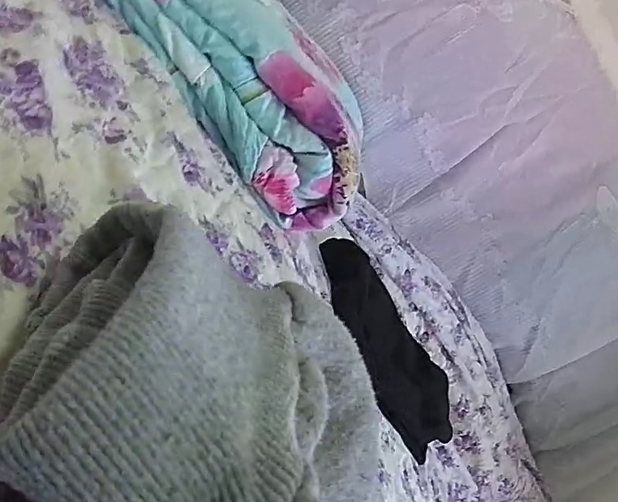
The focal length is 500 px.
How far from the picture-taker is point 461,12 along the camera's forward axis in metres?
0.771

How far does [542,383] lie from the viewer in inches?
38.68

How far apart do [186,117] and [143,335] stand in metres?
0.339

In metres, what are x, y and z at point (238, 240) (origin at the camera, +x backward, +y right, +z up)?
(-0.349, -0.049, 0.008)

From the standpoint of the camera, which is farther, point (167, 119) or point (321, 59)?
point (321, 59)

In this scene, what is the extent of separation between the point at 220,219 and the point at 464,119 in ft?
2.117

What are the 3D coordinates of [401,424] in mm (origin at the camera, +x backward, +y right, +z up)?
(-577, 118, -206)

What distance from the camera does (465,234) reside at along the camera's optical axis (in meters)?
0.913

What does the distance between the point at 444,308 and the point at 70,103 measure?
2.535 feet

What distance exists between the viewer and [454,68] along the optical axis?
811 mm

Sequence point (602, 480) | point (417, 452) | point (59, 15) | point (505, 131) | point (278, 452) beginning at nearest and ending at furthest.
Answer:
1. point (278, 452)
2. point (59, 15)
3. point (417, 452)
4. point (505, 131)
5. point (602, 480)

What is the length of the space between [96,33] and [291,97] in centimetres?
18.8

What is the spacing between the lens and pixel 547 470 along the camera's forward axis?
109.6cm

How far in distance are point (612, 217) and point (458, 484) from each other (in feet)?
2.009

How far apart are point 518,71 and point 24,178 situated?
866 millimetres

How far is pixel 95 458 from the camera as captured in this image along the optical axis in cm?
7.0

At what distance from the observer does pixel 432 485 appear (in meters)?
0.648

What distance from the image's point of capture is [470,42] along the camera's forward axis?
0.792m

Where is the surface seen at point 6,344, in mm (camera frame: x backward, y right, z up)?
(-124, -87, -25)

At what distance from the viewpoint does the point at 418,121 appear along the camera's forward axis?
85.0cm

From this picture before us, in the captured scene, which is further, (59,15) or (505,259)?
(505,259)

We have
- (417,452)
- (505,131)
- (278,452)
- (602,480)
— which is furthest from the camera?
(602,480)

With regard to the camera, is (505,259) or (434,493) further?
(505,259)
